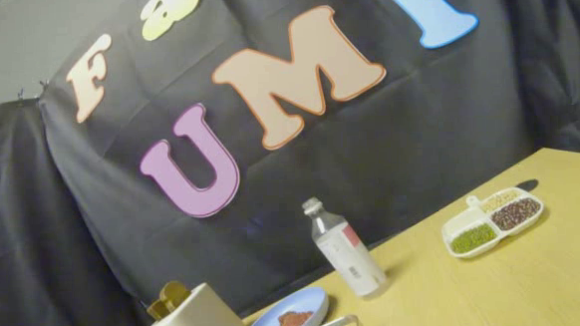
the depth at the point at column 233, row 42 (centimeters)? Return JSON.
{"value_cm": 88.0}
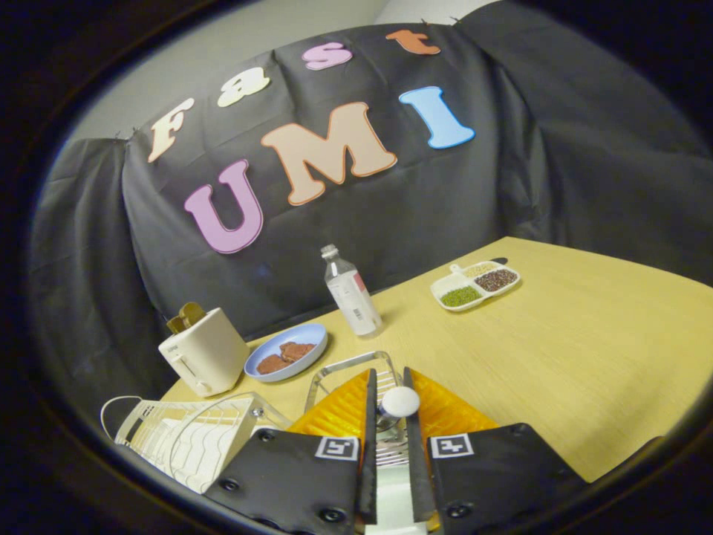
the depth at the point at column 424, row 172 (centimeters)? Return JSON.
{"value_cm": 68.2}
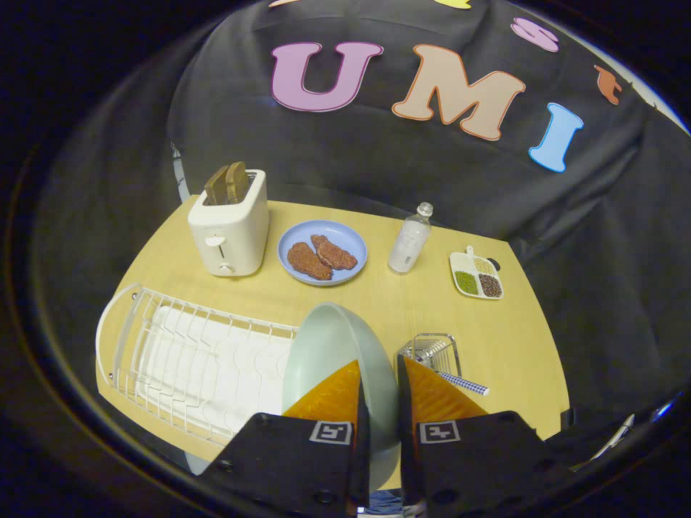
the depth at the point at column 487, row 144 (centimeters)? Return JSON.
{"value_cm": 55.4}
